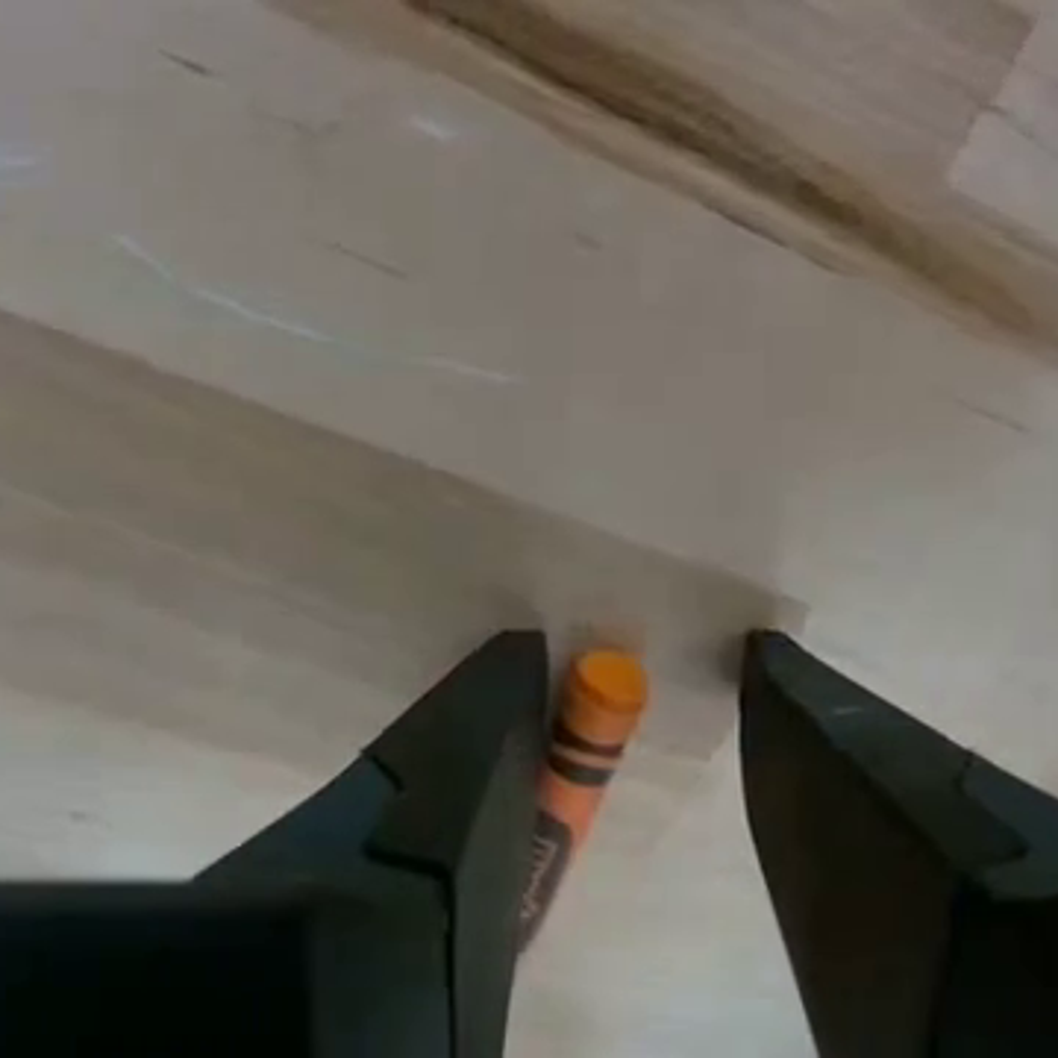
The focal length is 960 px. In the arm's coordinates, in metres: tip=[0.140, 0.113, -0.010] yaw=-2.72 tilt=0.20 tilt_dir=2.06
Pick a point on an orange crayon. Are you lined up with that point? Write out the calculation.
Orange crayon: at (577, 745)
Where the gripper would land: (656, 684)
Offset right in the image ≈ -0.008 m
Offset up in the image ≈ -0.004 m
Image right, in the arm's axes = (cos(yaw), sin(yaw)) = (cos(-2.72), sin(-2.72)) = (-0.912, -0.409)
Image up, in the arm's axes = (-sin(yaw), cos(yaw)) = (0.409, -0.912)
Move = offset right * image right + offset up * image up = -0.008 * (-0.912, -0.409) + (-0.004) * (0.409, -0.912) = (0.006, 0.007) m
Target = tip + move = (0.140, 0.113) + (0.006, 0.007) = (0.146, 0.120) m
Distance to move = sqrt(0.006^2 + 0.007^2) = 0.009 m
Lined up (within 0.02 m)? 0.009 < 0.02, so yes
